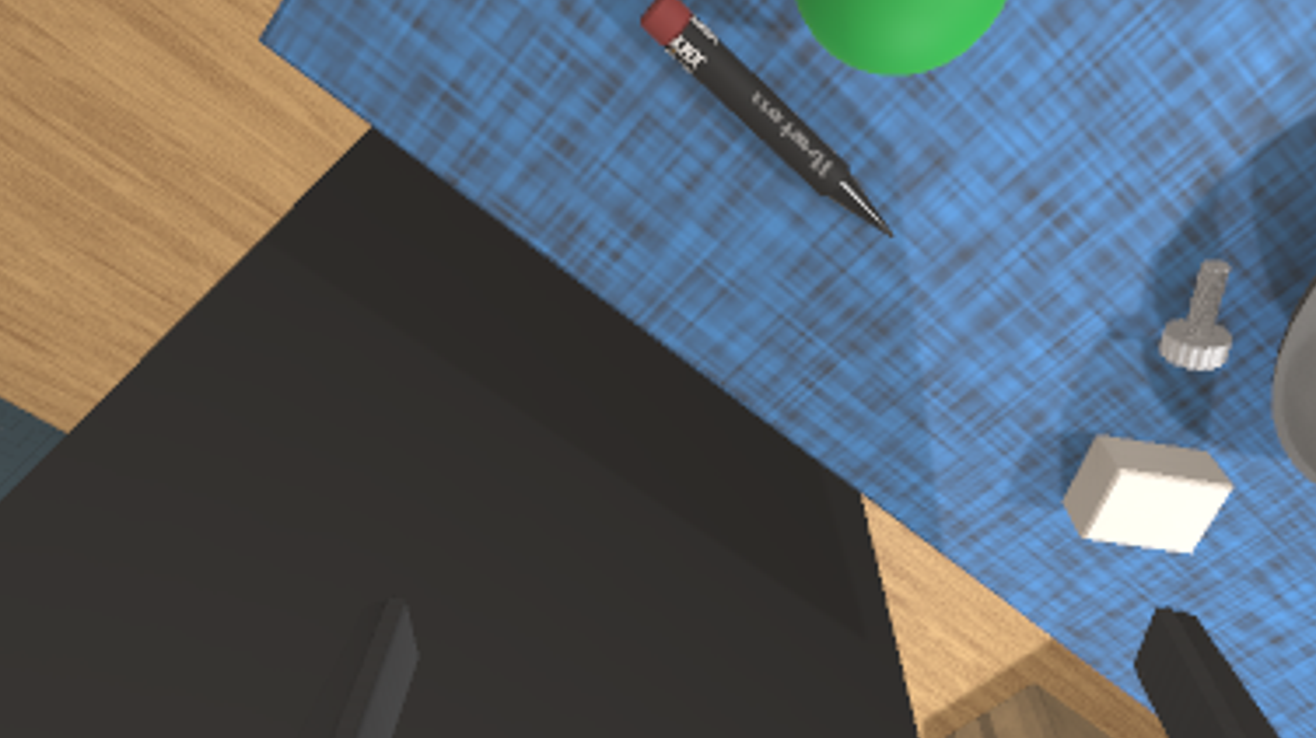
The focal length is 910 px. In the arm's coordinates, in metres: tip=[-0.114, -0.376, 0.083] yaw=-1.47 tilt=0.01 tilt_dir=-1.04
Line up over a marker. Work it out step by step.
Marker: at (757, 106)
Going straight down, the gripper lands at: (730, 153)
Error right in the picture ≈ 0.007 m
Error up in the picture ≈ 0.016 m
Picture right, in the arm's axes = (cos(yaw), sin(yaw)) = (cos(-1.47), sin(-1.47)) = (0.101, -0.995)
Picture up, in the arm's axes = (-sin(yaw), cos(yaw)) = (0.995, 0.101)
Move = error right × picture right + error up × picture up = 0.007 × (0.101, -0.995) + 0.016 × (0.995, 0.101) = (0.017, -0.005) m
Target = tip + move = (-0.114, -0.376) + (0.017, -0.005) = (-0.097, -0.381) m
Distance to move = √(0.017² + (-0.005)²) = 0.018 m
Lined up before moving (within 0.02 m)? 0.018 < 0.02, so yes
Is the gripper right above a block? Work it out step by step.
Block: at (1146, 494)
Going straight down, the gripper lands at: (730, 153)
Error right in the picture ≈ 0.142 m
Error up in the picture ≈ -0.108 m
Picture right, in the arm's axes = (cos(yaw), sin(yaw)) = (cos(-1.47), sin(-1.47)) = (0.101, -0.995)
Picture up, in the arm's axes = (-sin(yaw), cos(yaw)) = (0.995, 0.101)
Move = error right × picture right + error up × picture up = 0.142 × (0.101, -0.995) + (-0.108) × (0.995, 0.101) = (-0.093, -0.152) m
Target = tip + move = (-0.114, -0.376) + (-0.093, -0.152) = (-0.207, -0.528) m
Distance to move = √((-0.093)² + (-0.152)²) = 0.178 m
Lined up (within 0.02 m)? 0.178 ≥ 0.02, so no
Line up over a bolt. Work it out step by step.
Bolt: at (1195, 327)
Going straight down, the gripper lands at: (730, 153)
Error right in the picture ≈ 0.144 m
Error up in the picture ≈ -0.049 m
Picture right, in the arm's axes = (cos(yaw), sin(yaw)) = (cos(-1.47), sin(-1.47)) = (0.101, -0.995)
Picture up, in the arm's axes = (-sin(yaw), cos(yaw)) = (0.995, 0.101)
Move = error right × picture right + error up × picture up = 0.144 × (0.101, -0.995) + (-0.049) × (0.995, 0.101) = (-0.034, -0.148) m
Target = tip + move = (-0.114, -0.376) + (-0.034, -0.148) = (-0.148, -0.524) m
Distance to move = √((-0.034)² + (-0.148)²) = 0.152 m
Lined up before moving (within 0.02 m)? 0.152 ≥ 0.02, so no
